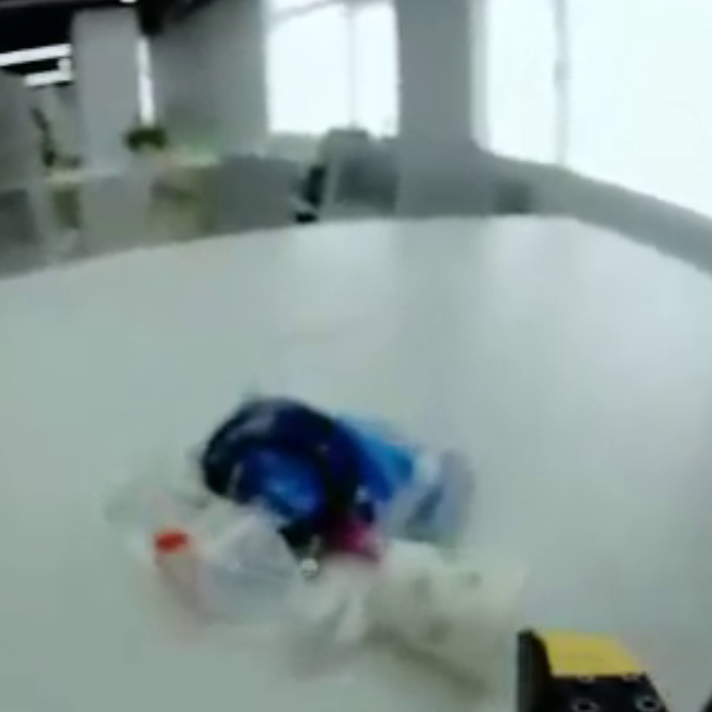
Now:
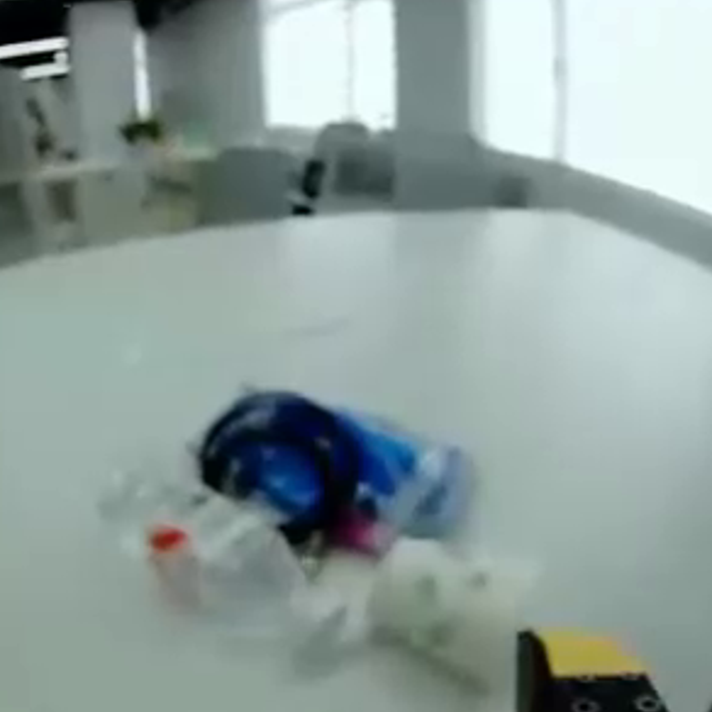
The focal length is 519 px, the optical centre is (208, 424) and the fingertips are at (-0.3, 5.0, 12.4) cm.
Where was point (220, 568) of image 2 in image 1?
[221, 570]
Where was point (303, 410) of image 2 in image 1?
[303, 417]
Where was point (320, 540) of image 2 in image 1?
[319, 542]
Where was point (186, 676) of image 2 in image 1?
[188, 675]
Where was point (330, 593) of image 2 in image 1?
[328, 594]
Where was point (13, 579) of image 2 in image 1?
[18, 580]
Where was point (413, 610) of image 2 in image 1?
[408, 610]
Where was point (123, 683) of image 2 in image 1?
[126, 682]
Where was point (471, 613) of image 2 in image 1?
[466, 612]
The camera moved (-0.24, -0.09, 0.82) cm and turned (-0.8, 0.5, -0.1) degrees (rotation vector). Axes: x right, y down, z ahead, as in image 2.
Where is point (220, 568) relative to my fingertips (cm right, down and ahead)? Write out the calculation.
Same point in image 1: (221, 570)
Lens distortion: small
Without the rotation = (221, 570) rotated by (0.8, -0.5, 0.1) degrees = (216, 562)
Shift in y = 562 - 568 = -6 px, too small to triangulate
Estimated depth ~ 27.1 cm
Right of the camera ~ 0.7 cm
Down from the camera ~ 7.7 cm
Offset = (right, down, depth) - fingertips = (0.7, 7.7, 27.1) - (-0.3, 5.0, 12.4) = (1.0, 2.7, 14.7) cm
If I closed now, would that point be between the fingertips? no
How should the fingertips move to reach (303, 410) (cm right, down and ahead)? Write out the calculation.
Same point in image 1: (303, 417)
Lens distortion: small
Without the rotation = (303, 417) rotated by (0.8, -0.5, 0.1) degrees = (298, 410)
Shift in x = 298 - 303 = -5 px, too small to triangulate
Estimated depth ~ 37.6 cm
Right of the camera = (x - centre x) * depth / focal length = (303 - 208) * 37.6 / 519 = 6.9 cm
Down from the camera = (y - centre y) * depth / focal length = (410 - 424) * 37.6 / 519 = -1.0 cm
Offset = (right, down, depth) - fingertips = (6.9, -1.0, 37.6) - (-0.3, 5.0, 12.4) = (7.2, -6.0, 25.2) cm
If I closed now, would that point be between the fingertips? no
